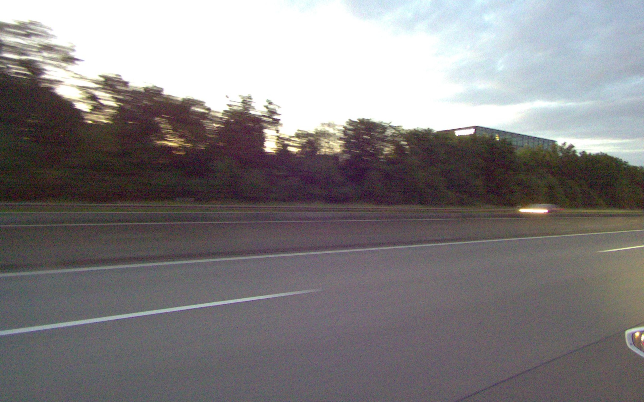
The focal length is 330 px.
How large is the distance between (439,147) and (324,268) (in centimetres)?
5238

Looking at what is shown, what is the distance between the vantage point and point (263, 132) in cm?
4027

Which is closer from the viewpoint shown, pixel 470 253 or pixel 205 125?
pixel 470 253

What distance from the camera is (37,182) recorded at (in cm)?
2612

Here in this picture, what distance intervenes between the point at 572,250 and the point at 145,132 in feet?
113

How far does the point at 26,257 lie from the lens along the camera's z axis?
6.83 metres

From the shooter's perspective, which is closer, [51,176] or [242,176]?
[51,176]

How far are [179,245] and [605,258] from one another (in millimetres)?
11890

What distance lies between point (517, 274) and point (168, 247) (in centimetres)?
819

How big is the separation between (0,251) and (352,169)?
134ft

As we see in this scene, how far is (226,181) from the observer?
109ft

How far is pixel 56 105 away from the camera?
3048 cm

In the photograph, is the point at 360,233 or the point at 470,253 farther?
the point at 360,233

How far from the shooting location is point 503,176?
58.6 meters

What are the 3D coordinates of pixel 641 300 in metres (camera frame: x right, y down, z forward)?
(5.08, 1.50, 5.30)

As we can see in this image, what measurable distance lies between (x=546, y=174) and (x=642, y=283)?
259ft

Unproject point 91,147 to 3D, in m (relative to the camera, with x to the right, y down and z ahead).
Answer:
(-20.00, -4.59, 28.38)

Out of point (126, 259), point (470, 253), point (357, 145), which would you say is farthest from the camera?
point (357, 145)

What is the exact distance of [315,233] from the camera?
34.1 ft

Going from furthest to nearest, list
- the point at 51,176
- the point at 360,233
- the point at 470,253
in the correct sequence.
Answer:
the point at 51,176 > the point at 360,233 > the point at 470,253

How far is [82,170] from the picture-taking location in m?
28.1

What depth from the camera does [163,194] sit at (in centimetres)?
3105

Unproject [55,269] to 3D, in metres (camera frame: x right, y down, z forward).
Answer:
(-5.55, 1.31, 6.81)
